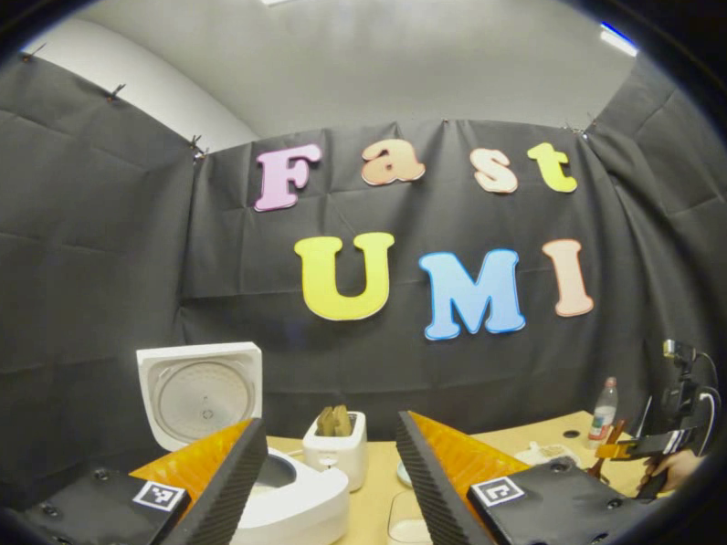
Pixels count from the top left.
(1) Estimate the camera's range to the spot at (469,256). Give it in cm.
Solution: Around 93.1 cm.
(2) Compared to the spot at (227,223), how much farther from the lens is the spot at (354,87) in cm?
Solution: Around 103.7 cm.
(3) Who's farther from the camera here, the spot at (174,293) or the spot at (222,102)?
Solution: The spot at (222,102).
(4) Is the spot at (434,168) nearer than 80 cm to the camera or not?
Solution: No.
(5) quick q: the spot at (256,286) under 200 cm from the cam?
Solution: Yes.
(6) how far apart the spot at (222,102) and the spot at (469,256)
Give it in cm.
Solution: Around 292.7 cm.
